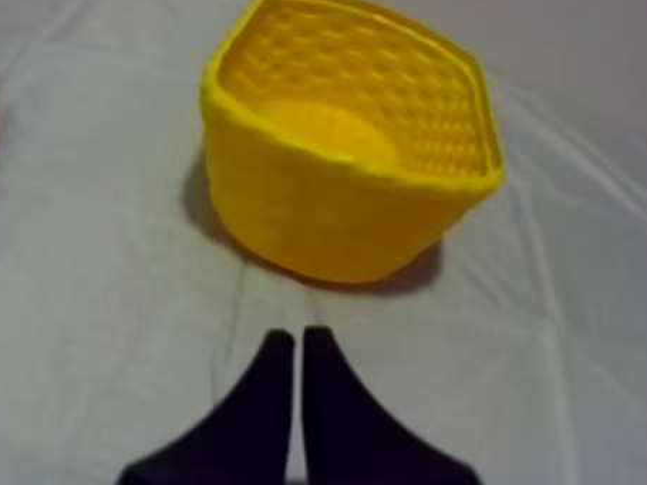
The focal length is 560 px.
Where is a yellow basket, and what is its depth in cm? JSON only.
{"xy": [356, 161], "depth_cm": 26.0}
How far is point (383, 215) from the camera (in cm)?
28.5
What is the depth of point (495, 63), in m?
0.639
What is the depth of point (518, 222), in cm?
45.1
